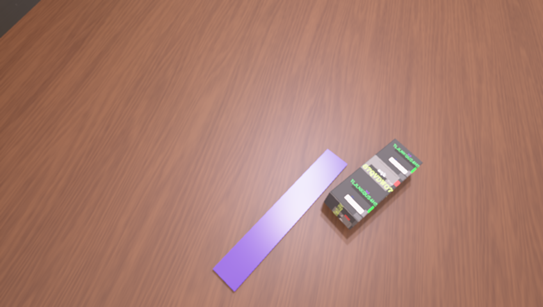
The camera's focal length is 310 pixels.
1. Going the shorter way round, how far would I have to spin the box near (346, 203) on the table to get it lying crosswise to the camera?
about 40 degrees
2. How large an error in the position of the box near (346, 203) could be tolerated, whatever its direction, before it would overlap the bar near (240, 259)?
about 0.6 cm
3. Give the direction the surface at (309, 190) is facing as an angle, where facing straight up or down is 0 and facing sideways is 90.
about 0 degrees
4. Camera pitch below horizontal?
about 60 degrees
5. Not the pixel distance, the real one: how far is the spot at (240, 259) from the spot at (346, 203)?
about 10.2 cm
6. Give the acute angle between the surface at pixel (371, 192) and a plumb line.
about 90 degrees
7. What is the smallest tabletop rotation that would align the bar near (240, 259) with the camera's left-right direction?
about 48 degrees
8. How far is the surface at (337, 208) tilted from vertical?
about 0 degrees
